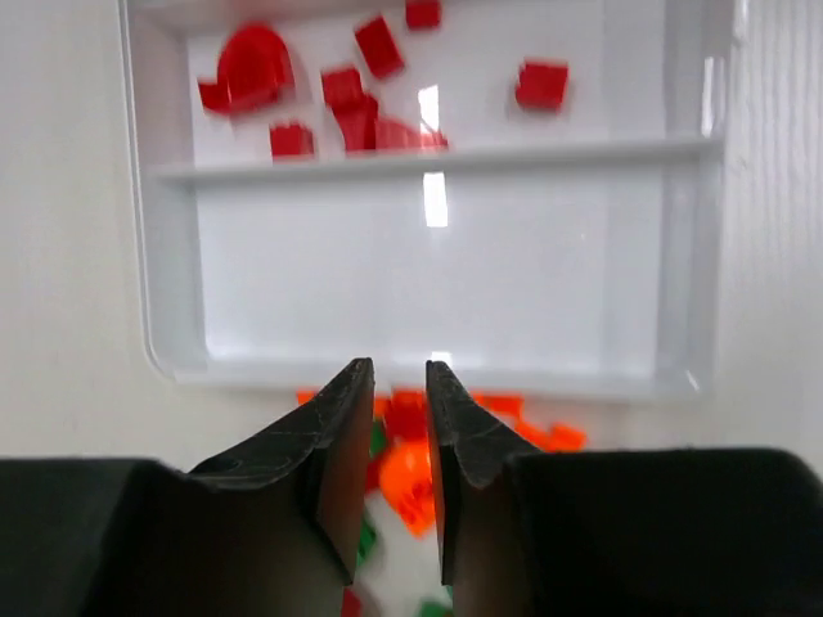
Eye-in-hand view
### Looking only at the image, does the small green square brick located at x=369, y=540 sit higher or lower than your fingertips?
lower

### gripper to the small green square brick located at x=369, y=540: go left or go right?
left

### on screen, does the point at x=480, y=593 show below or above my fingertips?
below

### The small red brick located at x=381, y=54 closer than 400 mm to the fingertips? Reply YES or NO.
YES

